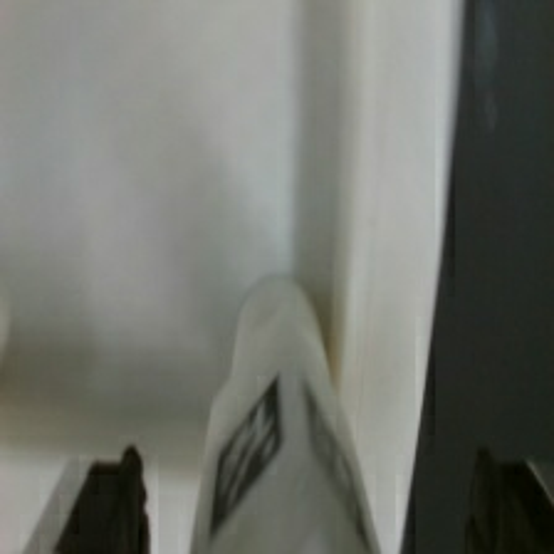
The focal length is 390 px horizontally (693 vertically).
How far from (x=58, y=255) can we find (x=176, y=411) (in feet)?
0.179

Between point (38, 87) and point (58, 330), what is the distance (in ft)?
0.165

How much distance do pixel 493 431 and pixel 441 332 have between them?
3.6 centimetres

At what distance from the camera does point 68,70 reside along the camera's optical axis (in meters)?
0.136

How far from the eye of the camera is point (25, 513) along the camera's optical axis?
162 mm

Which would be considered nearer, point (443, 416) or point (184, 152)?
point (184, 152)

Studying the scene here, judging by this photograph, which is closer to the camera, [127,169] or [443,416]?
[127,169]

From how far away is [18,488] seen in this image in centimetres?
16.0

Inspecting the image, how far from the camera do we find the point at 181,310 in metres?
0.150

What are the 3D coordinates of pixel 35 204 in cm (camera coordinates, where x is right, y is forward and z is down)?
(-8.8, 14.1, -1.4)

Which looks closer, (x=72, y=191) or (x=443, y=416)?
(x=72, y=191)

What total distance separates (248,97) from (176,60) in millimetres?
26

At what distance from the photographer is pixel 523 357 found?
0.533 ft

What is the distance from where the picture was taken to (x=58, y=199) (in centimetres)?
14.1

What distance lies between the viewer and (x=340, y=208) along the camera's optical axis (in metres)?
0.146

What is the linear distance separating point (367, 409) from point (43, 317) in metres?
0.122

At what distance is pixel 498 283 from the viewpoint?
0.156 meters

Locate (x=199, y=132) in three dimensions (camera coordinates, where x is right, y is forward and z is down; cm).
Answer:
(-2.9, 14.1, -2.8)

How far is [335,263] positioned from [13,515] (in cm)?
14.5

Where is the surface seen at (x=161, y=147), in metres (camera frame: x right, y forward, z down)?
(-0.043, 0.141, -0.025)

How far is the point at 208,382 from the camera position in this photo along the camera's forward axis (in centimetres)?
15.4
